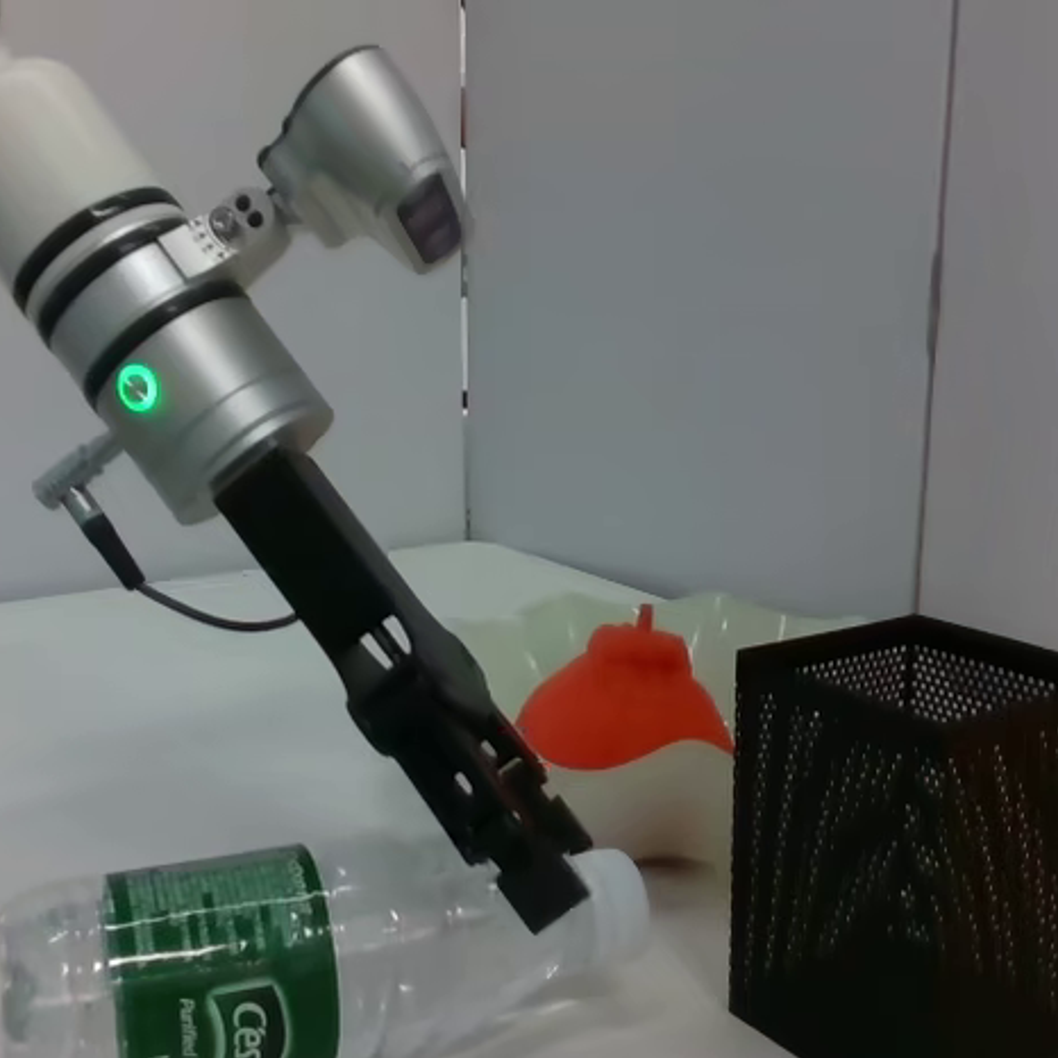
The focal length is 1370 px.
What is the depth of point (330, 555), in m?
0.365
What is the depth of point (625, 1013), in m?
0.405
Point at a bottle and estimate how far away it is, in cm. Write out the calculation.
Location: (284, 966)
Edges: (5, 989), (644, 939)
Size in pixels = √((644 - 5)² + (989 - 939)²) = 641 px
Real size ≈ 17.6 cm
Distance = focal length × real size / size in pixels = 1370 × 17.6 / 641 = 37.6 cm
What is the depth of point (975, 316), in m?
0.662
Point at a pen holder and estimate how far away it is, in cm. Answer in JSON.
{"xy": [925, 807], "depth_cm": 33.0}
